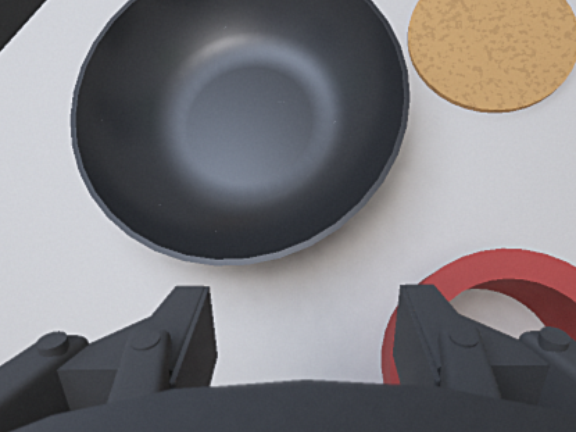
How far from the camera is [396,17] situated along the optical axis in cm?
26.8

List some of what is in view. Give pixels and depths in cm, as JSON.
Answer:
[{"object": "coaster", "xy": [493, 39], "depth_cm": 25.1}, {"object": "bowl", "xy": [239, 109], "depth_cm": 26.1}]

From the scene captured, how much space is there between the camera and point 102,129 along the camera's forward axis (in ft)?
0.806

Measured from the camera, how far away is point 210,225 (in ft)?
0.769

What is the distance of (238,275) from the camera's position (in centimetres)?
23.9

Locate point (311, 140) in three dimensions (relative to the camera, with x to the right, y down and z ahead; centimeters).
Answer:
(1.4, -4.3, 25.0)

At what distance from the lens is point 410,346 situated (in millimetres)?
80

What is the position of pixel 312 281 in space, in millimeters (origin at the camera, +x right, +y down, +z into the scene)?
(14, 36, 233)

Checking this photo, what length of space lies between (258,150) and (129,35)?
0.328ft

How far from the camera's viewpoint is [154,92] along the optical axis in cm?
26.5

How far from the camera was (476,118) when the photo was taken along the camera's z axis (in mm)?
244

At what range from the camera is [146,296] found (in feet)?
0.797
